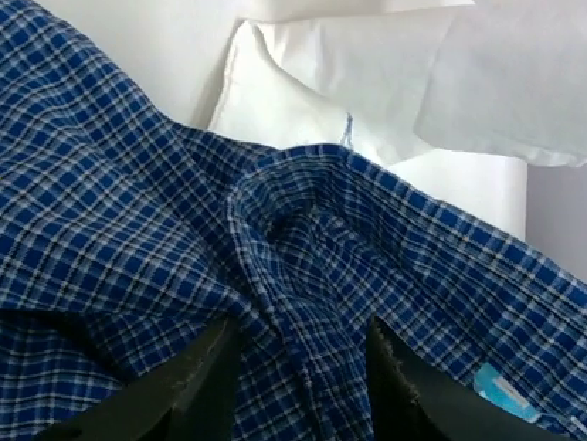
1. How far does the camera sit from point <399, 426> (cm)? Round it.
Around 9 centimetres.
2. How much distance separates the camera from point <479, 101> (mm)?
About 291 millimetres from the camera.
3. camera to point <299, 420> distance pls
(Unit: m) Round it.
About 0.15 metres from the camera.
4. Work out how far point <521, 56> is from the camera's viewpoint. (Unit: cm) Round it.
That's 27 centimetres.
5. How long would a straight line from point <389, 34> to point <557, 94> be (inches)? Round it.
I'd say 4 inches.
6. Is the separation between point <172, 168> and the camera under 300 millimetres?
yes
